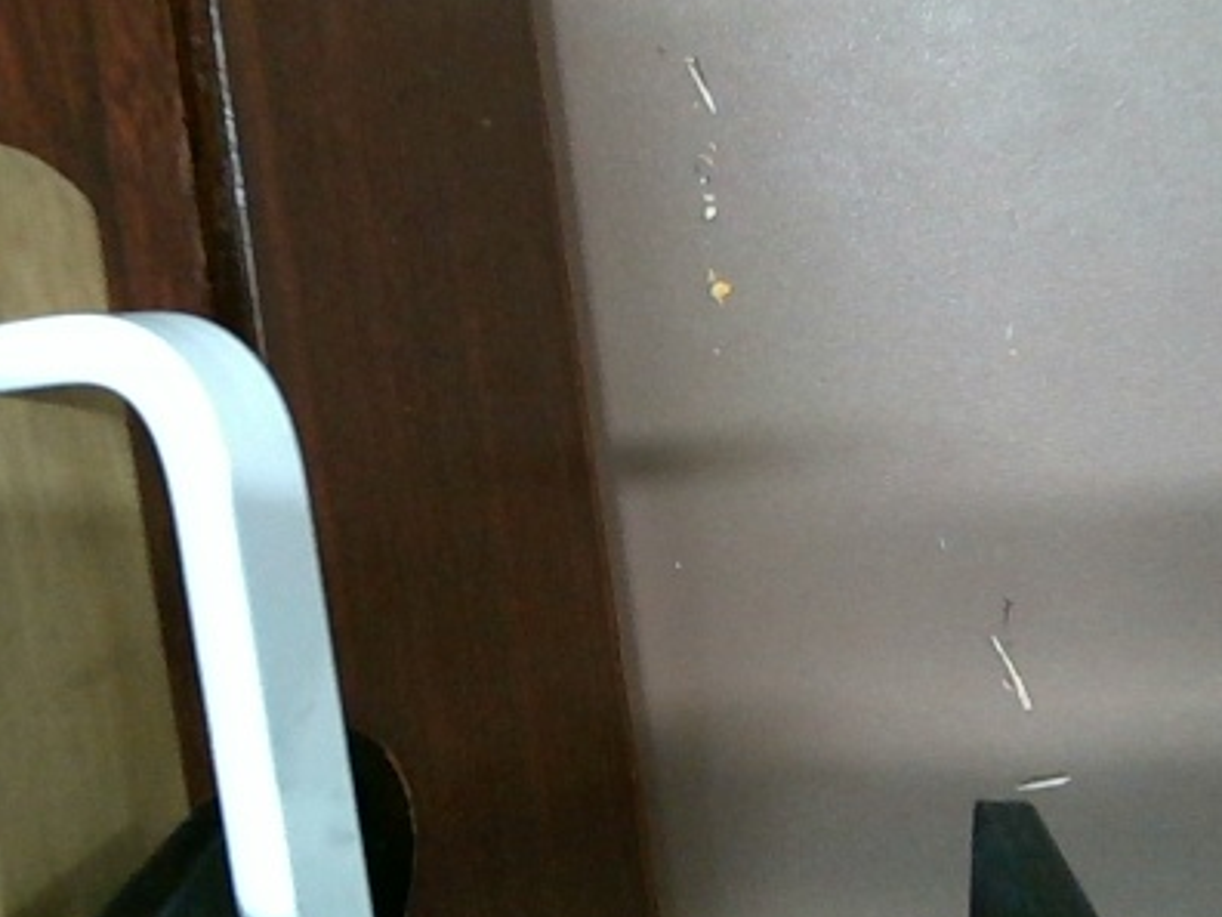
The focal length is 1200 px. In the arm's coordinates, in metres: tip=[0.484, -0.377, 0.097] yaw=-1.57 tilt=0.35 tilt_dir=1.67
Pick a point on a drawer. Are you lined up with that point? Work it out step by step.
Drawer: pixel (41, 551)
Where the gripper would land: (812, 604)
Offset right in the image ≈ -0.049 m
Offset up in the image ≈ 0.047 m
Image right, in the arm's axes = (cos(yaw), sin(yaw)) = (cos(-1.57), sin(-1.57)) = (0.001, -1.000)
Image up, in the arm's axes = (-sin(yaw), cos(yaw)) = (1.000, 0.001)
Move = offset right · image right + offset up · image up = -0.049 · (0.001, -1.000) + 0.047 · (1.000, 0.001) = (0.047, 0.049) m
New position = tip + move = (0.484, -0.377) + (0.047, 0.049) = (0.531, -0.328) m
Distance to move = √(0.047² + 0.049²) = 0.068 m
Lined up (within 0.02 m)? 0.068 ≥ 0.02, so no
